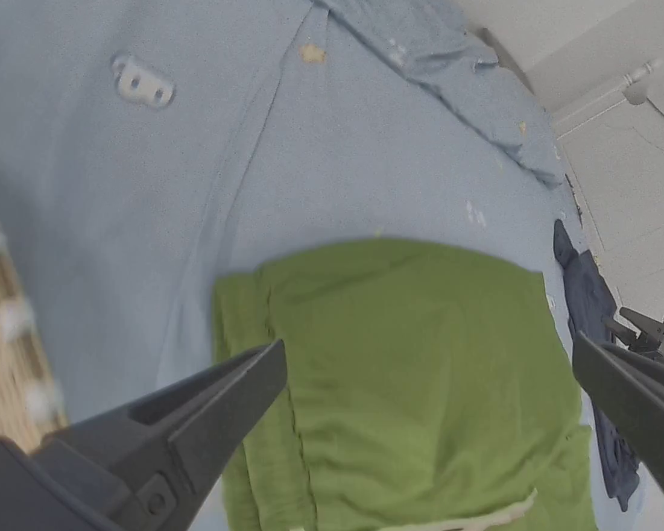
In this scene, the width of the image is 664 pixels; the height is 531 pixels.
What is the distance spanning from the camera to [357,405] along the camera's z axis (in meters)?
0.19

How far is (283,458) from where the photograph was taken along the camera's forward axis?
0.16 meters

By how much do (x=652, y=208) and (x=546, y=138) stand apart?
47.8 cm

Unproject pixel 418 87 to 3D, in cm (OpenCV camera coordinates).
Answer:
(12.6, -28.0, 43.0)

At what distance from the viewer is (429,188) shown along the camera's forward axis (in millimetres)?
357

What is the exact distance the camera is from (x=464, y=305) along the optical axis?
293 millimetres

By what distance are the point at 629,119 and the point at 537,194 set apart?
686mm

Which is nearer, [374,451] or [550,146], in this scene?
[374,451]

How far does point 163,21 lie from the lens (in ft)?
0.67

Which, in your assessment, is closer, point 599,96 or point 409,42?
point 409,42

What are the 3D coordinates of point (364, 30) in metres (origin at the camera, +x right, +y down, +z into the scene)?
(0.028, -0.329, 0.366)

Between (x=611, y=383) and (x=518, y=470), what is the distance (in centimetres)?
24.5

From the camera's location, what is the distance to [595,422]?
1.431ft

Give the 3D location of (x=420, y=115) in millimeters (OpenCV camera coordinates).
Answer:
(119, -214, 401)

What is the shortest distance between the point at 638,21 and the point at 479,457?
1.80m

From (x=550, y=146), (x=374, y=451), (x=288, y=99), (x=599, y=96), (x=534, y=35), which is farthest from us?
(x=534, y=35)

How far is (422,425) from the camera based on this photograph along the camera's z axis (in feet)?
0.67

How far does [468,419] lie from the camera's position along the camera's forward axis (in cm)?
23.6

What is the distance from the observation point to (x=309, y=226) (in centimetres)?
24.5

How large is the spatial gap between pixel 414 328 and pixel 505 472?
152mm

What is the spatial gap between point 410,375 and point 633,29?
173.9cm

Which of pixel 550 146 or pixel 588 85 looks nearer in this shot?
pixel 550 146

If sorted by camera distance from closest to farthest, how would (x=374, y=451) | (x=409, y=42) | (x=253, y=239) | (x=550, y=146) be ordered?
1. (x=374, y=451)
2. (x=253, y=239)
3. (x=409, y=42)
4. (x=550, y=146)
